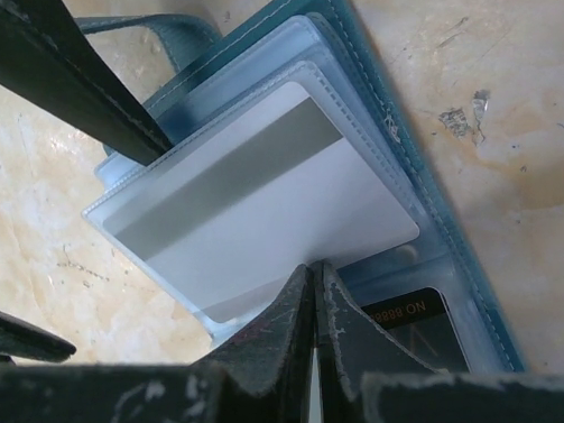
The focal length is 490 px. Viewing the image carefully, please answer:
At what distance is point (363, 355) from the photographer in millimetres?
80

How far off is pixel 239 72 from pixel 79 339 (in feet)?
0.542

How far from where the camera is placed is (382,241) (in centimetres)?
13.1

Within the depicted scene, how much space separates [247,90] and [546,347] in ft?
0.349

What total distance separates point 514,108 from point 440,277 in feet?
0.154

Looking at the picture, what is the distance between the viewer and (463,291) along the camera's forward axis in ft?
0.408

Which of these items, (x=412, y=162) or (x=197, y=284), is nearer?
(x=412, y=162)

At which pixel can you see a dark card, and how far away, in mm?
(414, 320), 128 mm

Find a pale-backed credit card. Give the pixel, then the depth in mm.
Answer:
(268, 192), 132 mm

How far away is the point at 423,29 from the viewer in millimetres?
117

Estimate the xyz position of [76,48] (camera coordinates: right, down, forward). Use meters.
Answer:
(-0.045, -0.036, 0.112)

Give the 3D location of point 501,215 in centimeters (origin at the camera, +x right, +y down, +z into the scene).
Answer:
(5.7, 0.1, 12.0)

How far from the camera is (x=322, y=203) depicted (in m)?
0.129

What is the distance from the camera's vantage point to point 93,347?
0.232 meters

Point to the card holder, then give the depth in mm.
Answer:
[436, 214], 126 mm

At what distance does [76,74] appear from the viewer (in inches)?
4.43

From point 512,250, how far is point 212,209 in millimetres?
83

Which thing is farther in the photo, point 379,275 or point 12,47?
point 379,275

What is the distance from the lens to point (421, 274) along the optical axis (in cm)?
12.9
